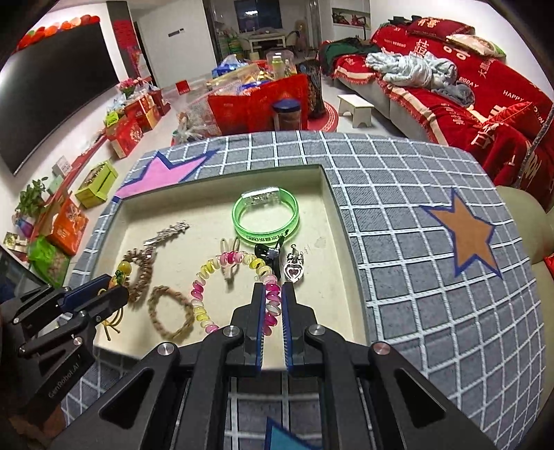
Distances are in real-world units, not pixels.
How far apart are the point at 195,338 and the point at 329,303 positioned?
12.9 centimetres

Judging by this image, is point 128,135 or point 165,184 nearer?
point 165,184

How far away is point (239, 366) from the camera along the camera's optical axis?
0.065 metres

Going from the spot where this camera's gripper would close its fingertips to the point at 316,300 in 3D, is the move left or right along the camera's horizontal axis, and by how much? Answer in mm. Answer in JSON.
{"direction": "right", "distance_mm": 40}

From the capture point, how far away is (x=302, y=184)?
258 mm

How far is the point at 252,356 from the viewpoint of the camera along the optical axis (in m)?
0.069

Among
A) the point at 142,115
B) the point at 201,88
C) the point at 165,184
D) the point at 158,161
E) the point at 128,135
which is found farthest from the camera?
the point at 142,115

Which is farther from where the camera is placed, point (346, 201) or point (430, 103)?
point (430, 103)

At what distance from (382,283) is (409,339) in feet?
0.209

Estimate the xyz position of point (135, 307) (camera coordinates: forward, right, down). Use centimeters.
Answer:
(19.6, -15.4, 8.0)

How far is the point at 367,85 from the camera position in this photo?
1.249 meters

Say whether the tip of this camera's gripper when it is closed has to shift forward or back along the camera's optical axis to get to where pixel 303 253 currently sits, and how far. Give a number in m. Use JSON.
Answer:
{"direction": "forward", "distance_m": 0.085}

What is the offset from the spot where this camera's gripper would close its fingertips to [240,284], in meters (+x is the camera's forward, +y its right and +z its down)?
(0.072, -0.031, 0.009)

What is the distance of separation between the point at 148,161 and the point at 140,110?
7.243 feet

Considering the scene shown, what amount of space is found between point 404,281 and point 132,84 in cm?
336.3

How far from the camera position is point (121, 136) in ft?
5.059

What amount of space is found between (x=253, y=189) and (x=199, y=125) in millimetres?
618

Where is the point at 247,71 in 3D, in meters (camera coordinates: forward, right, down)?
(0.745, -0.109, -0.743)

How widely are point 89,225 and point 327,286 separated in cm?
171.5

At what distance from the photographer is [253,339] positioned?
7.6cm

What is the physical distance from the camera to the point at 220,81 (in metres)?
0.772

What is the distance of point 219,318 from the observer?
183 millimetres

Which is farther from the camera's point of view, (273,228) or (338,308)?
(273,228)

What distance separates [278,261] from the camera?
19.6 centimetres

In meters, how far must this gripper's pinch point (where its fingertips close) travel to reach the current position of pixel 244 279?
0.079

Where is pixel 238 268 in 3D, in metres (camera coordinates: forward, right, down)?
(0.211, -0.033, 0.032)

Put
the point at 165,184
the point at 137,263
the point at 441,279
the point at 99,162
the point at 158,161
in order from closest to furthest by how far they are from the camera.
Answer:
1. the point at 441,279
2. the point at 137,263
3. the point at 165,184
4. the point at 158,161
5. the point at 99,162
